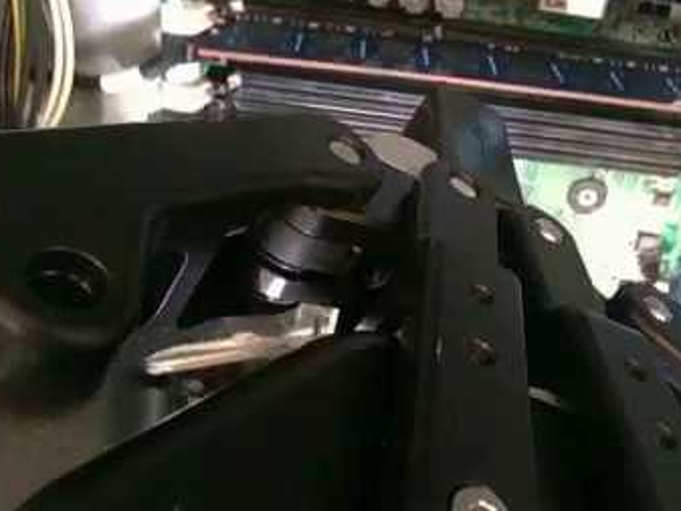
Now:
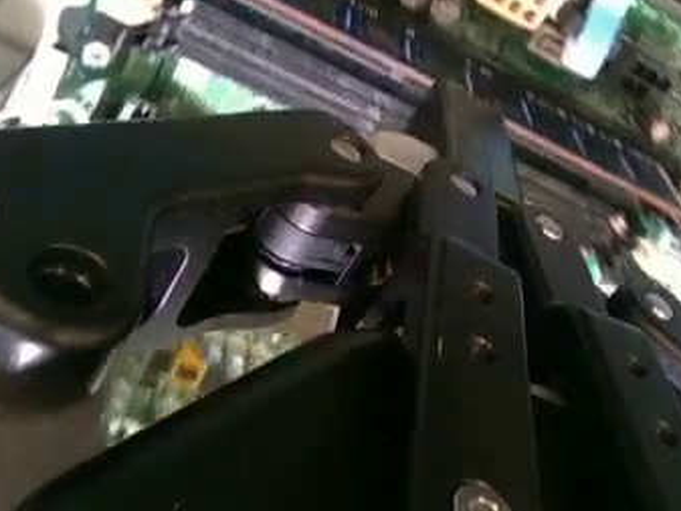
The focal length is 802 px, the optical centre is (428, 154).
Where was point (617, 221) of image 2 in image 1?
out of view
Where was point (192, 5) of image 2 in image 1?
[238, 78]
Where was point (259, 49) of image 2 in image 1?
[307, 94]
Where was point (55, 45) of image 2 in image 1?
hidden
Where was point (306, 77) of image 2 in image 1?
[357, 104]
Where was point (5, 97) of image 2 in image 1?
hidden
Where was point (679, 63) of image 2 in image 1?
out of view
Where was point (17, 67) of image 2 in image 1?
hidden
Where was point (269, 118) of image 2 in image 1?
on the gripper
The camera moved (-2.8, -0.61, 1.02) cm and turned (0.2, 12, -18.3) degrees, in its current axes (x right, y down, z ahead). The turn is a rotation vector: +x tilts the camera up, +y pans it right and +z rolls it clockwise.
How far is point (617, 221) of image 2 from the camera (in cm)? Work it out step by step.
In image 1: out of view, so can't triangulate
Depth by eye ~ 22.4 cm
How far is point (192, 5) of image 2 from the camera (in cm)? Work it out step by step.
In image 1: (238, 78)
Lens distortion: small
Corrected for the turn = (238, 78) rotated by (-0.2, -12, 18.3) degrees = (88, -12)
Shift in x = 88 - 192 = -104 px
Pixels from centre = 88 - 428 = -340 px
Depth = (focal length * move right - pixels from centre * move ahead) / shift = (802 * (-2.8) - (-340) * 1.02) / (-104) = (-2245.6 - (-346.8)) / (-104) = -1898.8 / (-104) = 18.3 cm
